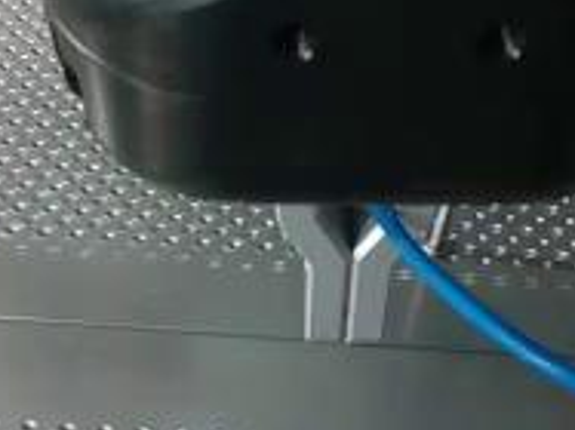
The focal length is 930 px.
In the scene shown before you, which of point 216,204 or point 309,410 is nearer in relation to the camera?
point 309,410

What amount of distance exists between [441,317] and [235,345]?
0.126 meters

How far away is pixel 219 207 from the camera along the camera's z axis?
614 millimetres

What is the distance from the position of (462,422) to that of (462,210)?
166 mm

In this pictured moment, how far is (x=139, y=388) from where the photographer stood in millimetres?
511

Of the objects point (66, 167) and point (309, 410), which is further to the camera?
point (66, 167)

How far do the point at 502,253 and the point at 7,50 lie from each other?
1.293ft

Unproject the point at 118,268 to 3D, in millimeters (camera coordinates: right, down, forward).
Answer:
(-104, 33, 570)

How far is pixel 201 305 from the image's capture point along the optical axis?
55.5 centimetres

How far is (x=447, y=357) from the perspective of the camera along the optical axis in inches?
21.29

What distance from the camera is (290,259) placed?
586mm

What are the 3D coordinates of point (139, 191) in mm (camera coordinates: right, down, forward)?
(-98, -15, 618)

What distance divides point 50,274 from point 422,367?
0.752 ft

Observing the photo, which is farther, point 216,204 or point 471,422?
point 216,204

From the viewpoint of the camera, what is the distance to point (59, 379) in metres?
0.511

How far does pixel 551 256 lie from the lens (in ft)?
1.980

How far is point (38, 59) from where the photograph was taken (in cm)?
70.5
